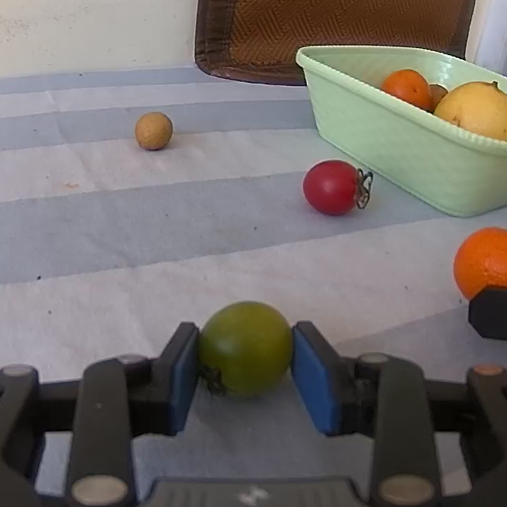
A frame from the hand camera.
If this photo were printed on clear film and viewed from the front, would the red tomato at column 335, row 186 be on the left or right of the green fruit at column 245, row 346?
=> right
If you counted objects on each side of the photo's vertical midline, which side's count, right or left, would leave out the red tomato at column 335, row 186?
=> left
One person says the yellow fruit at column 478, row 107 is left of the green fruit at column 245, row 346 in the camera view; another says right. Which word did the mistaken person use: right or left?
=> left
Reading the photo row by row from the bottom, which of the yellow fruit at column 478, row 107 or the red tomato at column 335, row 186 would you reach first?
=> the red tomato
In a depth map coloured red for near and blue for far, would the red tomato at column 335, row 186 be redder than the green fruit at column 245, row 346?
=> no
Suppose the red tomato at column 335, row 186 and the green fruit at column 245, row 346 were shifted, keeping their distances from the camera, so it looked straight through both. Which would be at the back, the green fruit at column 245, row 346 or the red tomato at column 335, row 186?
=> the red tomato
